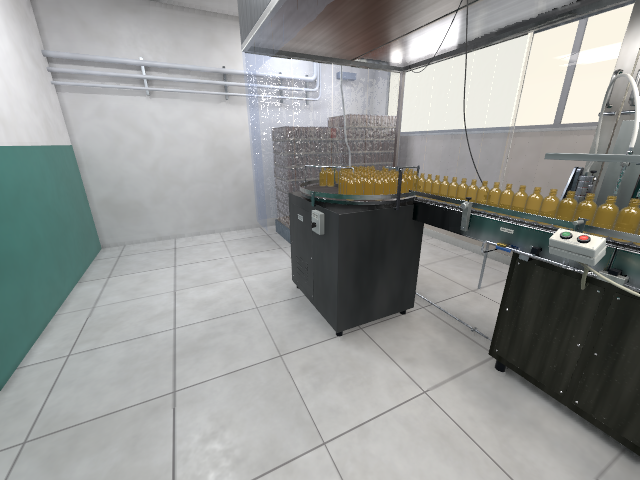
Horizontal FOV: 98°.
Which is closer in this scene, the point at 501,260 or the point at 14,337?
the point at 14,337

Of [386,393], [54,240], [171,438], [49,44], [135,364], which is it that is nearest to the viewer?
[171,438]

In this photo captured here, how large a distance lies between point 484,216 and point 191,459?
1737 millimetres

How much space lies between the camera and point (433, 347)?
1.796 m

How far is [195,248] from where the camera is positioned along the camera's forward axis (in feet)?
11.533

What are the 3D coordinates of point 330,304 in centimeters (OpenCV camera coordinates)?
(7.1, 43.4, 186.2)

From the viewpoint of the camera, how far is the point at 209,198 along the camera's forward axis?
3921 mm

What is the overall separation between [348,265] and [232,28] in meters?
3.532

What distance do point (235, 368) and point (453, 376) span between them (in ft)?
4.139

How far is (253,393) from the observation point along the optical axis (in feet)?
4.833

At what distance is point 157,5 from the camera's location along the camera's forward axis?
3.086 meters

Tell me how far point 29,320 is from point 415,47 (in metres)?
3.483

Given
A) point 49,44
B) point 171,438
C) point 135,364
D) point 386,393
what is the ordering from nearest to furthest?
point 171,438
point 386,393
point 135,364
point 49,44

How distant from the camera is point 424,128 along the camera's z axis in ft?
12.212

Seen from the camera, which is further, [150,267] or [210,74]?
[210,74]

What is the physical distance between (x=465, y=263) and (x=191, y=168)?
3602 millimetres

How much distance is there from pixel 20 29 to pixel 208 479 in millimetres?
3741

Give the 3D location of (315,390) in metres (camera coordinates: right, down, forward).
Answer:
(-0.024, 0.810, 1.489)

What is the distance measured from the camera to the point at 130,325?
79.96 inches

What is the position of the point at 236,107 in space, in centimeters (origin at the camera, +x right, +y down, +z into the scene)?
(-112.7, -178.9, 373.2)

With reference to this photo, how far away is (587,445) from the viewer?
1212 mm

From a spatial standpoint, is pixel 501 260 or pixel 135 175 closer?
pixel 501 260

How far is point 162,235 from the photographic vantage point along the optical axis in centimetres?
379.5
